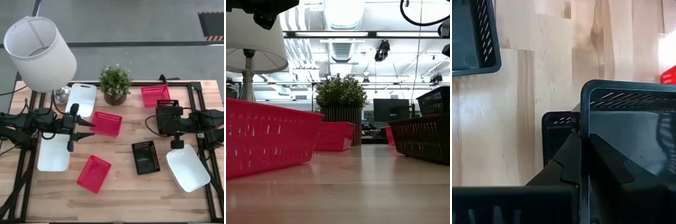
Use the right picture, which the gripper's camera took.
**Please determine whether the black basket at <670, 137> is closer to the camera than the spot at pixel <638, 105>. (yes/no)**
No.

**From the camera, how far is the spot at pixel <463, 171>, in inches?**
7.9 in.

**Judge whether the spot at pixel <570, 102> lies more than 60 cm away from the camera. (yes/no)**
No.

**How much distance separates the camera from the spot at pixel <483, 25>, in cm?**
20.1 cm.

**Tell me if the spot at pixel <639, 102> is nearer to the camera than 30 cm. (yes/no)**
Yes.

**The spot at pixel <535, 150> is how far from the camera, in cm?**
22.2 cm.

